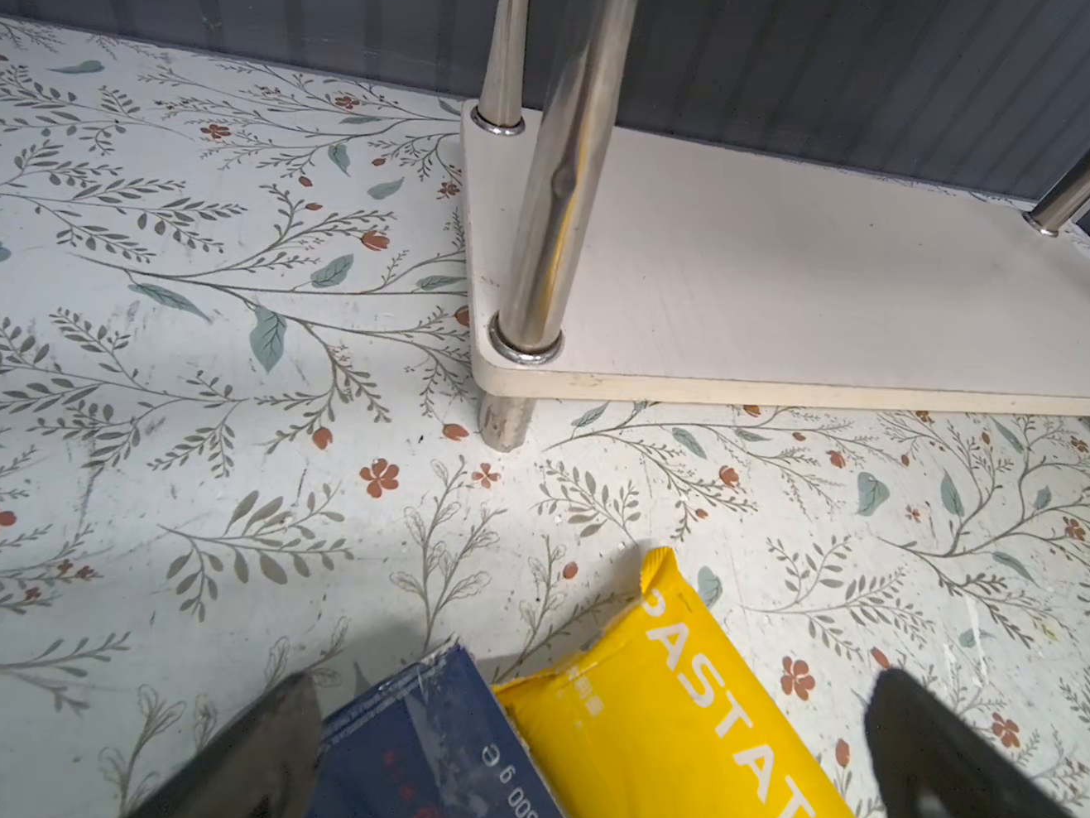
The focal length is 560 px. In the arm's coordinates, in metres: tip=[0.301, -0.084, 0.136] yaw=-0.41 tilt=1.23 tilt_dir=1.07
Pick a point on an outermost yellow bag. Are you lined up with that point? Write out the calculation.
Outermost yellow bag: at (689, 781)
Spot straight below the gripper: (509, 801)
Offset right in the image ≈ 0.060 m
Offset up in the image ≈ 0.009 m
Image right, in the arm's axes = (cos(yaw), sin(yaw)) = (cos(-0.41), sin(-0.41)) = (0.917, -0.399)
Image up, in the arm's axes = (-sin(yaw), cos(yaw)) = (0.399, 0.917)
Move = offset right · image right + offset up · image up = 0.060 · (0.917, -0.399) + 0.009 · (0.399, 0.917) = (0.059, -0.016) m
New position = tip + move = (0.301, -0.084) + (0.059, -0.016) = (0.360, -0.100) m
Distance to move = √(0.059² + (-0.016)²) = 0.061 m
Lined up (within 0.02 m)? 0.061 ≥ 0.02, so no
